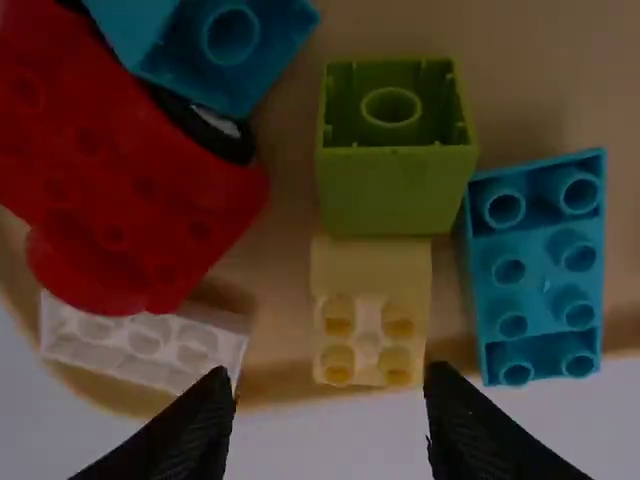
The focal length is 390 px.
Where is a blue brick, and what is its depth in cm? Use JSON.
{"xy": [541, 266], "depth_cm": 9.6}
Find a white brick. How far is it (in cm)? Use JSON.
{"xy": [141, 345], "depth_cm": 12.2}
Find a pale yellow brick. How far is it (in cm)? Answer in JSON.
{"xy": [371, 340], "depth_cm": 11.0}
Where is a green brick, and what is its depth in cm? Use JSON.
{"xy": [396, 190], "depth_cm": 8.5}
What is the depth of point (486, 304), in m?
0.101
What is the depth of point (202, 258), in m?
0.101
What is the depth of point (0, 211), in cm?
11.7
